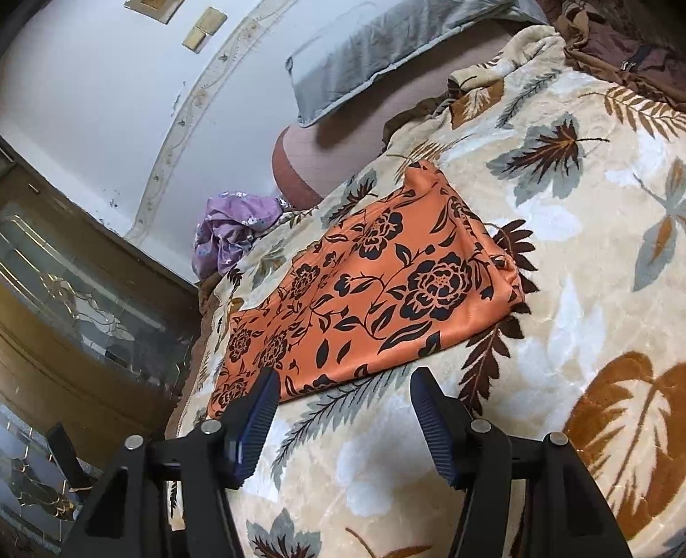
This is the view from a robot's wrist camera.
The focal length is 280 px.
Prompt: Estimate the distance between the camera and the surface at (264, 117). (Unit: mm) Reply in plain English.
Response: Measured from the camera, the surface at (264, 117) is 788 millimeters away.

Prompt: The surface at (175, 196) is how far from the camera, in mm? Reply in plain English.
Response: The camera sees the surface at (175, 196) at a depth of 1010 millimeters.

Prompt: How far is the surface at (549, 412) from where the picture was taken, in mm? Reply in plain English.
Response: In this image, the depth of the surface at (549, 412) is roughly 119 millimeters.

